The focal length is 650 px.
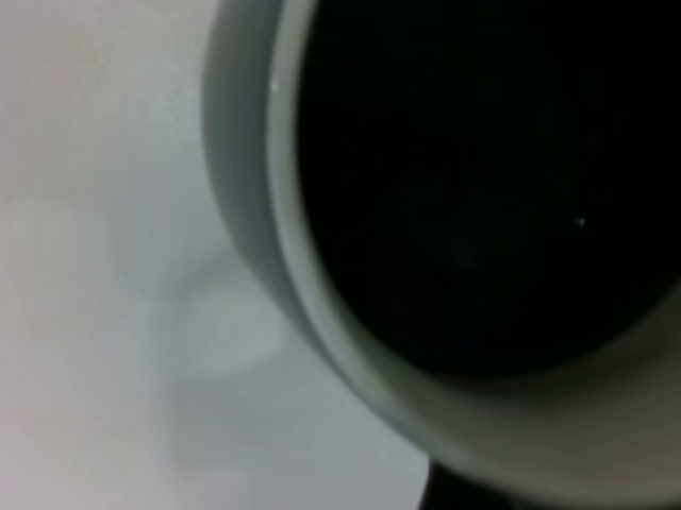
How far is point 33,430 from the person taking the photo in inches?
6.29

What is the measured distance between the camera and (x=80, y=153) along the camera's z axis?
0.148 metres

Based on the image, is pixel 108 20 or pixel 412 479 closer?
pixel 108 20

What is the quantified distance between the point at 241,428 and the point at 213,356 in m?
0.022

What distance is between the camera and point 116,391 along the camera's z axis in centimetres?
16.2

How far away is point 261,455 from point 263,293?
45 mm

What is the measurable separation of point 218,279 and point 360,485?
7.1 centimetres

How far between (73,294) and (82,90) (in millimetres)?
47

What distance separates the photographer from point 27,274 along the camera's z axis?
0.498 feet

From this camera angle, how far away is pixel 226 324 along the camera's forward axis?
164 mm

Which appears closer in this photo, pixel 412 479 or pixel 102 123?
pixel 102 123

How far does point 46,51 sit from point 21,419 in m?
0.087

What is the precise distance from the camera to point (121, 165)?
151 millimetres

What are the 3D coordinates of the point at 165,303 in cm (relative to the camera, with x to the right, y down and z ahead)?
(-4.2, 1.1, 16.0)

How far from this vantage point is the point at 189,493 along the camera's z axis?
172 mm

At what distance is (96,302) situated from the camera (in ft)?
0.513

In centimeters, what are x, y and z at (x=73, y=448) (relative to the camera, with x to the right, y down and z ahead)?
(-6.5, 4.7, 16.3)

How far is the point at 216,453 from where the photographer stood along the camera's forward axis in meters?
0.171

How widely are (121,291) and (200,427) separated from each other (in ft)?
0.135

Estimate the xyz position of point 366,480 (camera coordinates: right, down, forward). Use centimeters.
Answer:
(0.9, 6.2, 18.2)
